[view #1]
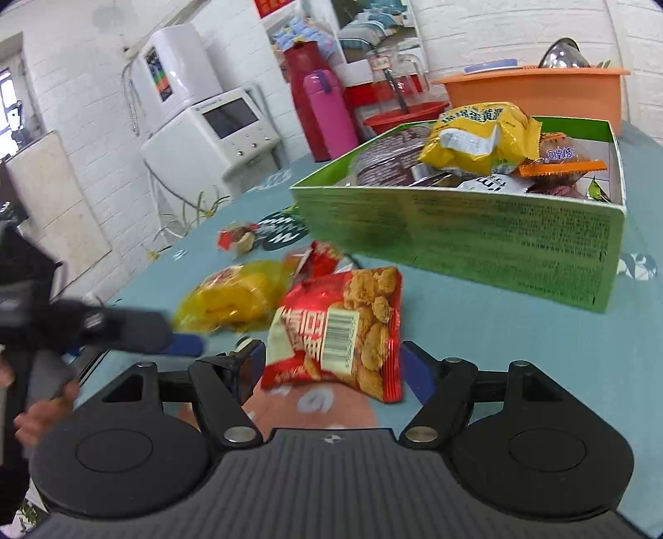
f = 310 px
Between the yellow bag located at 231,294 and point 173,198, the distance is 919 mm.
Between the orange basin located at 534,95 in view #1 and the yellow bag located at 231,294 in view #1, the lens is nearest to the yellow bag.
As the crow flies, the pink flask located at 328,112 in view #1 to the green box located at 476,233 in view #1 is 464 mm.
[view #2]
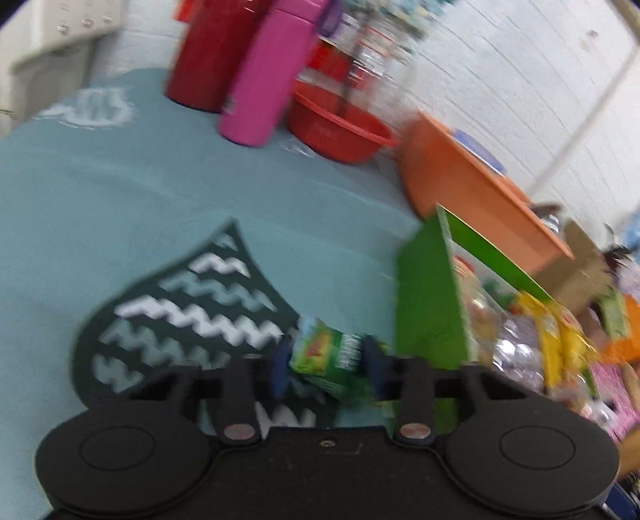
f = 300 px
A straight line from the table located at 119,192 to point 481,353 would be 269 mm long.
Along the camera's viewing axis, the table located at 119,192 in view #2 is 177 mm out.
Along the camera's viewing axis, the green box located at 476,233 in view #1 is 170 mm out.
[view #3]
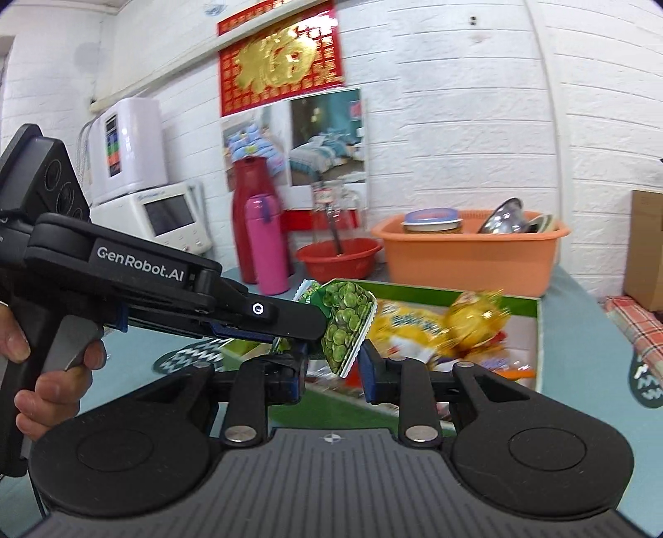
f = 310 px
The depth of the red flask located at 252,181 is 642 mm.
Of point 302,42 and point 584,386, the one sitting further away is point 302,42.
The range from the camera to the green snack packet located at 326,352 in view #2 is 140 mm.
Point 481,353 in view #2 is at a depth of 153 mm.
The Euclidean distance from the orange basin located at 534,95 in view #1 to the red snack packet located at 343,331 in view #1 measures 393 mm.
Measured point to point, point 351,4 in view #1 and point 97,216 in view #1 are 1032 mm apart.
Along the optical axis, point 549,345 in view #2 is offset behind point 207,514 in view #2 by 161 mm.
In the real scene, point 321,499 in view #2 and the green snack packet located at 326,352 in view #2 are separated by 97 mm, point to point.
